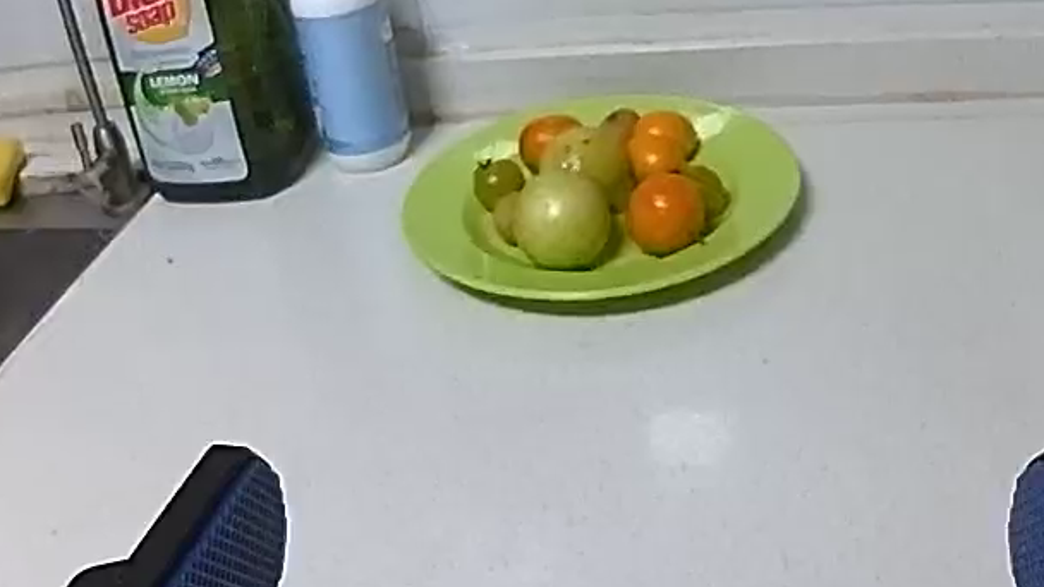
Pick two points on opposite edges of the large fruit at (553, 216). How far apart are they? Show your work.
True size ≈ 5.2 cm
Opposite edges: (525, 188), (599, 262)
Size in the image = sqrt((599 - 525)^2 + (262 - 188)^2) = 105 px
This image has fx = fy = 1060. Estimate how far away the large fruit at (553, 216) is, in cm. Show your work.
Depth = focal length * true size / size in the image = 1060 * 5.2 / 105 = 52.5 cm
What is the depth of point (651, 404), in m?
0.446
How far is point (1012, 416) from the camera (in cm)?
41.2
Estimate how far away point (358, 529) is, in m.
0.389
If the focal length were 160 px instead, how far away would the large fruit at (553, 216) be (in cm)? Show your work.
Depth = focal length * true size / size in the image = 160 * 5.2 / 105 = 7.9 cm
